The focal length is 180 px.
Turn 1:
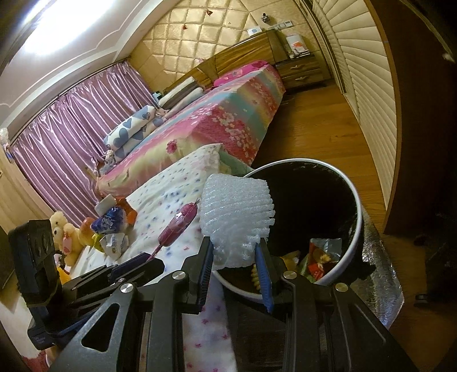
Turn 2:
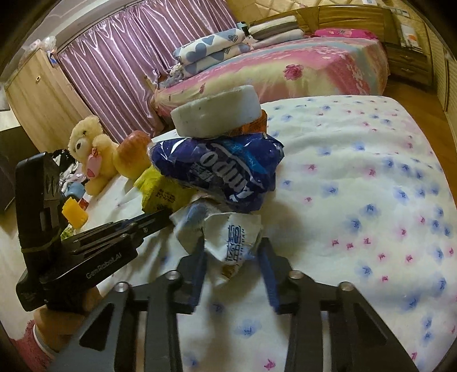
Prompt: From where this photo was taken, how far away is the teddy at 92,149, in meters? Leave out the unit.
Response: 0.34

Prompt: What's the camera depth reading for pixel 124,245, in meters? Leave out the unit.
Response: 0.10

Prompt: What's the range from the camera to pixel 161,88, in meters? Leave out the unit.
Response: 1.72

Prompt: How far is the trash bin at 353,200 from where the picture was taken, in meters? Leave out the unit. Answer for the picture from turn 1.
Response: 0.16

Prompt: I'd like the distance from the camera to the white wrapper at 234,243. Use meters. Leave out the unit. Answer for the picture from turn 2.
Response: 0.10

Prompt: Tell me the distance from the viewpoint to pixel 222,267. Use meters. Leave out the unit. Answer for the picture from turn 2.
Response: 0.10

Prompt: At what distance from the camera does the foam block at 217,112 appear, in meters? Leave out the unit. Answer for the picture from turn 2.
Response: 0.10

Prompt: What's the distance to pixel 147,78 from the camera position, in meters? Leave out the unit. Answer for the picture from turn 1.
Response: 2.59

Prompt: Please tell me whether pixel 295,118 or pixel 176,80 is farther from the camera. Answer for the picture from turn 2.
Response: pixel 176,80

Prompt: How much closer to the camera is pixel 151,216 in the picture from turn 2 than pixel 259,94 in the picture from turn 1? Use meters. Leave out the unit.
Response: 1.00

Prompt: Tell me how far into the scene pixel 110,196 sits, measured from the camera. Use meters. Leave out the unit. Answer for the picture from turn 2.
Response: 0.34

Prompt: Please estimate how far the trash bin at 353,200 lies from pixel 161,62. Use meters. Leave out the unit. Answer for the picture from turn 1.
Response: 3.48

